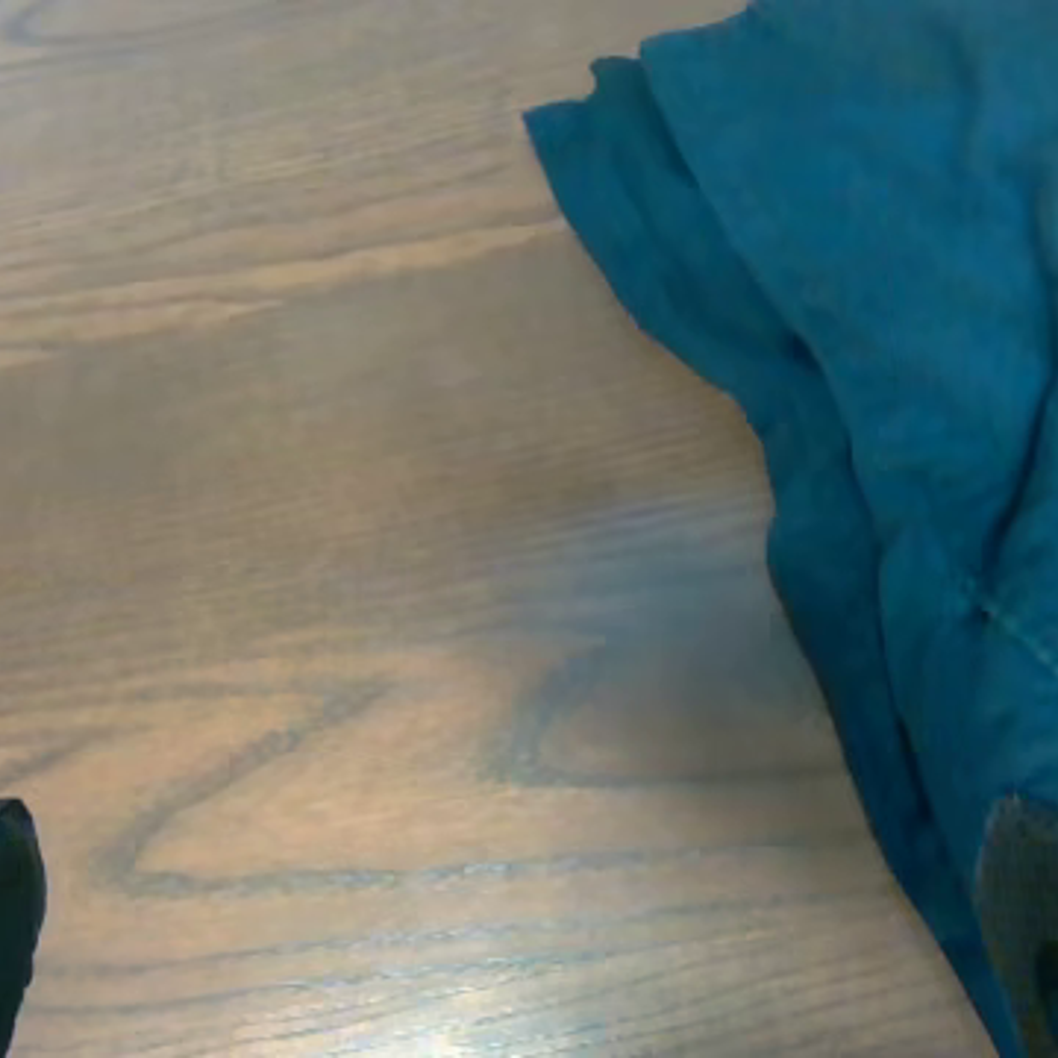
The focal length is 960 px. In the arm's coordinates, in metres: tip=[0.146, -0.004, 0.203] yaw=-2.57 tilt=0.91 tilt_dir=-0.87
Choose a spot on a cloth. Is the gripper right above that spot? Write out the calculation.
Cloth: pixel (1030, 236)
Going straight down, the gripper lands at: (621, 966)
Gap right in the picture ~ 0.161 m
Gap up in the picture ~ 0.241 m
Picture right, in the arm's axes = (cos(yaw), sin(yaw)) = (cos(-2.57), sin(-2.57)) = (-0.841, -0.541)
Picture up, in the arm's axes = (-sin(yaw), cos(yaw)) = (0.541, -0.841)
Move = gap right * picture right + gap up * picture up = 0.161 * (-0.841, -0.541) + 0.241 * (0.541, -0.841) = (-0.005, -0.290) m
New position = tip + move = (0.146, -0.004) + (-0.005, -0.290) = (0.141, -0.294) m
Distance to move = sqrt((-0.005)**2 + (-0.290)**2) = 0.290 m
Lined up (within 0.02 m)? 0.290 >= 0.02, so no
